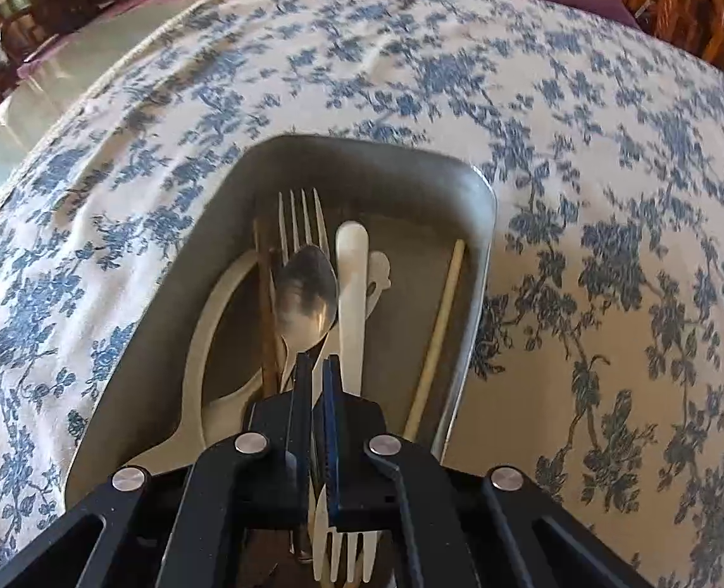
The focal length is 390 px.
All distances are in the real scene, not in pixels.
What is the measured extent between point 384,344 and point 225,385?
7.4 cm

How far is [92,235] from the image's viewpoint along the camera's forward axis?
22.9cm

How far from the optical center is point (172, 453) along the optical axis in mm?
138

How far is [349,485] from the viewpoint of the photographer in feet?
0.234

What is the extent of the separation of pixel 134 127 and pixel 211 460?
13.32 inches

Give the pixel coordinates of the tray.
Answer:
[480, 249]

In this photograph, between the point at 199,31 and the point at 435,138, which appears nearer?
the point at 435,138

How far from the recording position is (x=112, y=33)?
48.1 cm

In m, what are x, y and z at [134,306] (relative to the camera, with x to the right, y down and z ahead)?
(-0.132, 0.009, 0.200)

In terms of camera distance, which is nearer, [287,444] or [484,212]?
[287,444]

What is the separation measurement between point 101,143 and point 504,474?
1.247 feet

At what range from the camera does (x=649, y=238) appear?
201 mm

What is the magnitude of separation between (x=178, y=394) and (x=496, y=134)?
10.04 inches

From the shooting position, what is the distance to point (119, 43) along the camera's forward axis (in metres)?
0.437

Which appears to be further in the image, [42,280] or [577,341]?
[42,280]

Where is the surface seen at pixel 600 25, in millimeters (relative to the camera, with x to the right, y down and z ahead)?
(346, -355, 365)

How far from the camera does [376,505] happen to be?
0.068 m

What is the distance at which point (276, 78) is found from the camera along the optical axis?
0.302 meters
